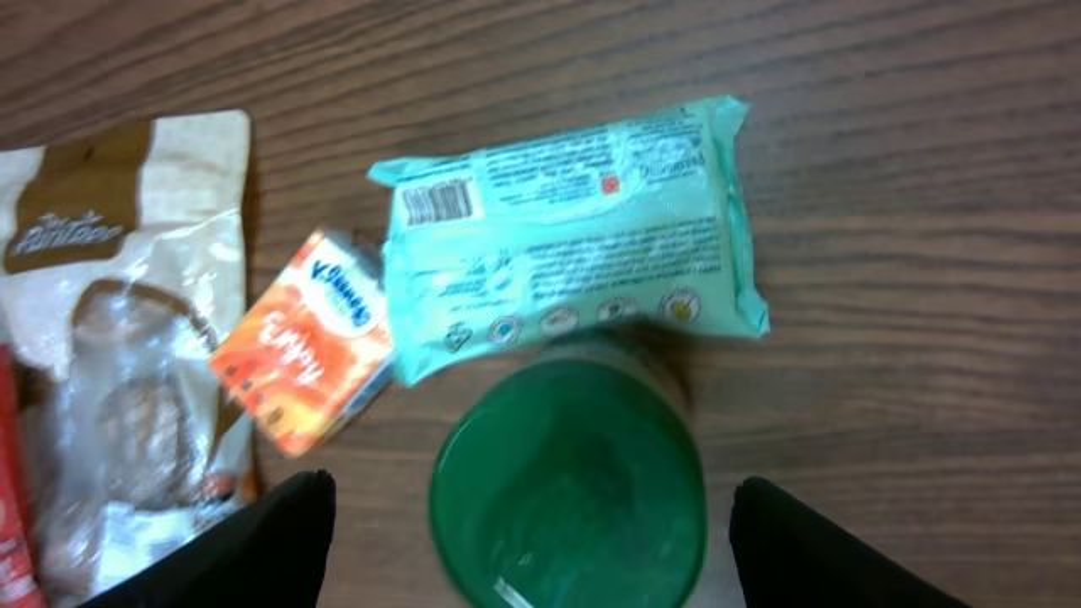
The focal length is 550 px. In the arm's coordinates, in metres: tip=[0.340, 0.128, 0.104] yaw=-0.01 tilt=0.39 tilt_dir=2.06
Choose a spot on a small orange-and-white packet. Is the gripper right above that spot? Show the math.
Small orange-and-white packet: at (301, 362)
Spot straight below the gripper: (546, 477)
Offset right in the image ≈ -0.107 m
Offset up in the image ≈ 0.003 m
Image right, in the arm's axes = (cos(yaw), sin(yaw)) = (cos(-0.01), sin(-0.01)) = (1.000, -0.010)
Image up, in the arm's axes = (-sin(yaw), cos(yaw)) = (0.010, 1.000)
Move = offset right × image right + offset up × image up = -0.107 × (1.000, -0.010) + 0.003 × (0.010, 1.000) = (-0.107, 0.004) m
Target = tip + move = (0.340, 0.128) + (-0.107, 0.004) = (0.233, 0.132) m
Distance to move = √((-0.107)² + 0.004²) = 0.107 m
Lined up (within 0.02 m)? 0.107 ≥ 0.02, so no
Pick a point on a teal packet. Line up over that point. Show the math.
Teal packet: at (568, 230)
Spot straight below the gripper: (546, 477)
Offset right in the image ≈ -0.008 m (measured in the arm's xy plane; from this camera angle, the point appears right of the landing spot)
Offset up in the image ≈ 0.051 m
Image right, in the arm's axes = (cos(yaw), sin(yaw)) = (cos(-0.01), sin(-0.01)) = (1.000, -0.010)
Image up, in the arm's axes = (-sin(yaw), cos(yaw)) = (0.010, 1.000)
Move = offset right × image right + offset up × image up = -0.008 × (1.000, -0.010) + 0.051 × (0.010, 1.000) = (-0.007, 0.051) m
Target = tip + move = (0.340, 0.128) + (-0.007, 0.051) = (0.333, 0.179) m
Distance to move = √((-0.007)² + 0.051²) = 0.051 m
Lined up before moving (within 0.02 m)? 0.051 ≥ 0.02, so no
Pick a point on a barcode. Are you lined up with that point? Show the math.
Barcode: at (436, 201)
Spot straight below the gripper: (546, 477)
Offset right in the image ≈ -0.053 m
Offset up in the image ≈ 0.060 m
Image right, in the arm's axes = (cos(yaw), sin(yaw)) = (cos(-0.01), sin(-0.01)) = (1.000, -0.010)
Image up, in the arm's axes = (-sin(yaw), cos(yaw)) = (0.010, 1.000)
Move = offset right × image right + offset up × image up = -0.053 × (1.000, -0.010) + 0.060 × (0.010, 1.000) = (-0.052, 0.061) m
Target = tip + move = (0.340, 0.128) + (-0.052, 0.061) = (0.288, 0.189) m
Distance to move = √((-0.052)² + 0.061²) = 0.080 m
Lined up (within 0.02 m)? 0.080 ≥ 0.02, so no
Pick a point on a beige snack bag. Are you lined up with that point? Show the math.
Beige snack bag: at (122, 242)
Spot straight below the gripper: (546, 477)
Offset right in the image ≈ -0.186 m
Offset up in the image ≈ 0.047 m
Image right, in the arm's axes = (cos(yaw), sin(yaw)) = (cos(-0.01), sin(-0.01)) = (1.000, -0.010)
Image up, in the arm's axes = (-sin(yaw), cos(yaw)) = (0.010, 1.000)
Move = offset right × image right + offset up × image up = -0.186 × (1.000, -0.010) + 0.047 × (0.010, 1.000) = (-0.186, 0.049) m
Target = tip + move = (0.340, 0.128) + (-0.186, 0.049) = (0.154, 0.177) m
Distance to move = √((-0.186)² + 0.049²) = 0.192 m
Lined up (within 0.02 m)? 0.192 ≥ 0.02, so no
